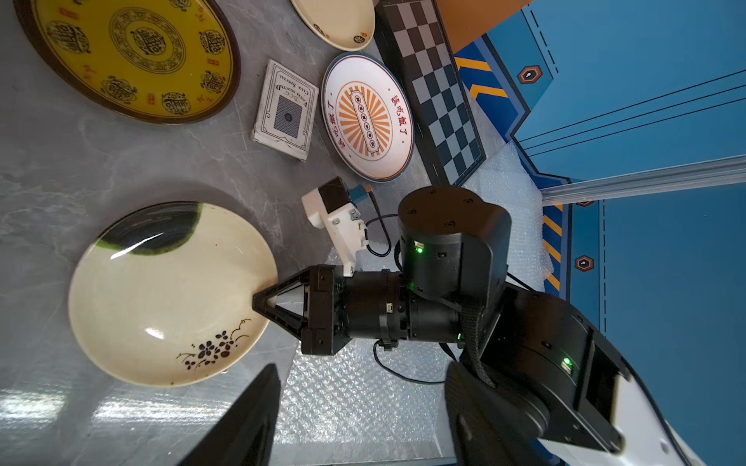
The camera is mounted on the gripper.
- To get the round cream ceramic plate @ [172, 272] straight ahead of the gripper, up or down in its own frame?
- down
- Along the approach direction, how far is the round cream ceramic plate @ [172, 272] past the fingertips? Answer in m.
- 0.135 meters
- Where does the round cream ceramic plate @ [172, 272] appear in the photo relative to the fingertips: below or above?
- above
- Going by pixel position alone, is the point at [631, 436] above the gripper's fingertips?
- no
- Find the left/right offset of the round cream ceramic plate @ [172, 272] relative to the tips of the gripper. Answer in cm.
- 17.7 centimeters left
